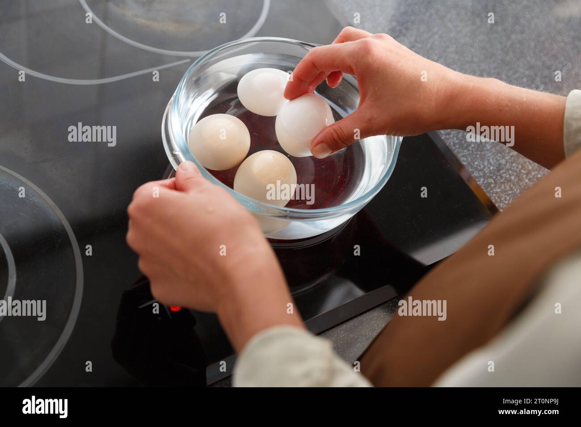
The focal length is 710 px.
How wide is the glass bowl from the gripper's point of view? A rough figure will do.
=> 174 mm wide.
